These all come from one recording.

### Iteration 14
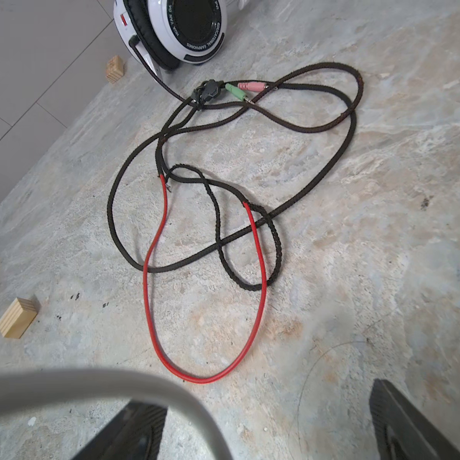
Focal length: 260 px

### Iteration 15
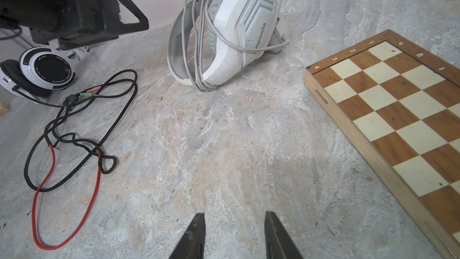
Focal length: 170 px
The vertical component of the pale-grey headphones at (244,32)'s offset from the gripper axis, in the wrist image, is 9 cm up.
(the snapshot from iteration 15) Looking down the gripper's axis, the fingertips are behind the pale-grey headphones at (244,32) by 18 cm.
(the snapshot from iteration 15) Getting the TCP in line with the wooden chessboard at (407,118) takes 17 cm to the right and 2 cm up.
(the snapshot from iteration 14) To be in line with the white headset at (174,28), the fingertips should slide 11 cm to the left.
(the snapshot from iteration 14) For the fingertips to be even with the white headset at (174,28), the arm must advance 33 cm.
